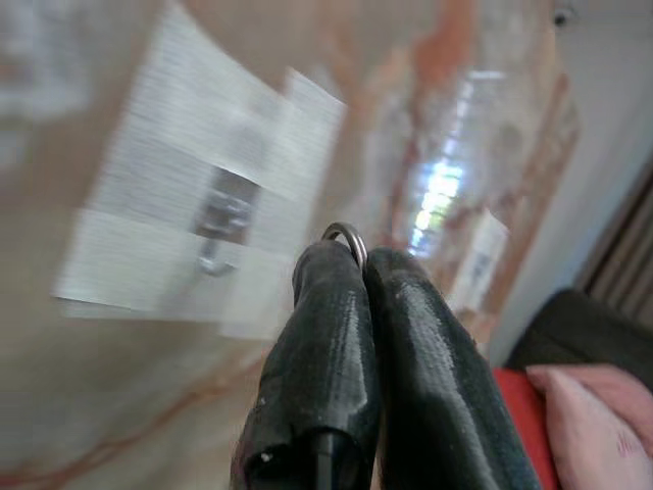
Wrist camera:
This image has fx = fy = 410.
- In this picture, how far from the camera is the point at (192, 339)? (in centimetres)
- 16.1 cm
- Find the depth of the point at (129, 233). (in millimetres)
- 125 mm
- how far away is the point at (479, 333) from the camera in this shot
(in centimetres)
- 46.8 cm
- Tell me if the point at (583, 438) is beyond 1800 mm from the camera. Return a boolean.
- False
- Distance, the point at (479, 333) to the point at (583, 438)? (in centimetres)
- 54.2 cm
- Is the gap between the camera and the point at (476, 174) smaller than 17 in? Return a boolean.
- True
